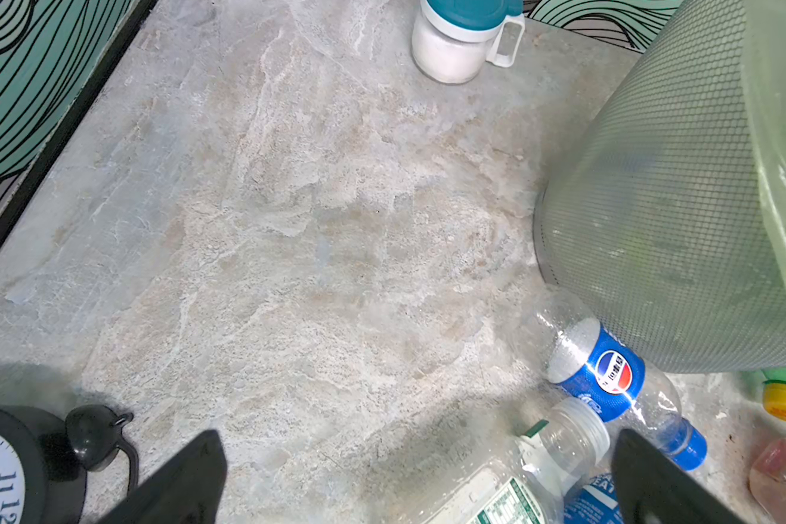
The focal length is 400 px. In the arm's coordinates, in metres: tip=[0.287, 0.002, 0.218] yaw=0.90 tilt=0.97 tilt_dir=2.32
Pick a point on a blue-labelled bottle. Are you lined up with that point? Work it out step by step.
Blue-labelled bottle: pixel (560, 337)
Spot straight below the gripper: (352, 446)
Gap right in the image ≈ 0.141 m
Gap up in the image ≈ 0.062 m
Image right, in the arm's axes = (cos(yaw), sin(yaw)) = (cos(0.90), sin(0.90)) = (0.622, 0.783)
Image up, in the arm's axes = (-sin(yaw), cos(yaw)) = (-0.783, 0.622)
Move = gap right · image right + gap up · image up = 0.141 · (0.622, 0.783) + 0.062 · (-0.783, 0.622) = (0.039, 0.149) m
Goal = tip + move = (0.287, 0.002) + (0.039, 0.149) = (0.326, 0.151) m
Distance to move = √(0.039² + 0.149²) = 0.154 m
Lined up (within 0.02 m)? 0.154 ≥ 0.02, so no
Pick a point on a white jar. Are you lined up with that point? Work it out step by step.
White jar: pixel (469, 7)
Spot straight below the gripper: (352, 446)
Gap right in the image ≈ 0.081 m
Gap up in the image ≈ 0.339 m
Image right, in the arm's axes = (cos(yaw), sin(yaw)) = (cos(0.90), sin(0.90)) = (0.622, 0.783)
Image up, in the arm's axes = (-sin(yaw), cos(yaw)) = (-0.783, 0.622)
Move = gap right · image right + gap up · image up = 0.081 · (0.622, 0.783) + 0.339 · (-0.783, 0.622) = (-0.215, 0.274) m
Goal = tip + move = (0.287, 0.002) + (-0.215, 0.274) = (0.072, 0.276) m
Distance to move = √((-0.215)² + 0.274²) = 0.348 m
Lined up (within 0.02 m)? 0.348 ≥ 0.02, so no
